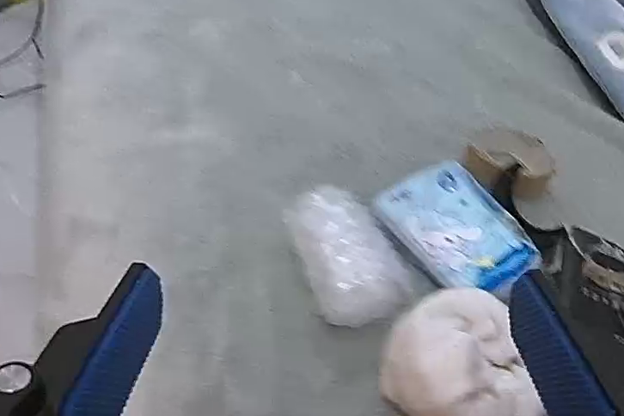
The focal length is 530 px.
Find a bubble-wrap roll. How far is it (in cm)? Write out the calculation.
Position in the image: (341, 265)
Opposite edges: (308, 286), (381, 228)
Apparent size = √((381 − 308)² + (286 − 228)²) = 93 px
Physical size ≈ 3.9 cm
Distance = focal length × physical size / apparent size = 530 × 3.9 / 93 = 22.2 cm
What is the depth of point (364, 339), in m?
0.207
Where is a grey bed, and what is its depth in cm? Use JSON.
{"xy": [250, 44], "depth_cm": 37.2}
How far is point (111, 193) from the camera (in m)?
0.260
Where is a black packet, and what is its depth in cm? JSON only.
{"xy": [599, 277], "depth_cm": 22.6}
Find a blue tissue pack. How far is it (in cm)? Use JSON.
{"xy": [453, 225], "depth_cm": 24.6}
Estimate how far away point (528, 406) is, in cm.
14.6
